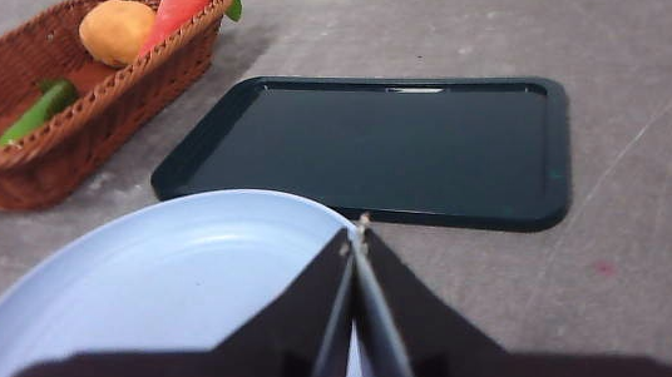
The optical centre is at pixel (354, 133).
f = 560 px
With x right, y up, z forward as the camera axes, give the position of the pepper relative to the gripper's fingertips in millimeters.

(-230, 42, 276)

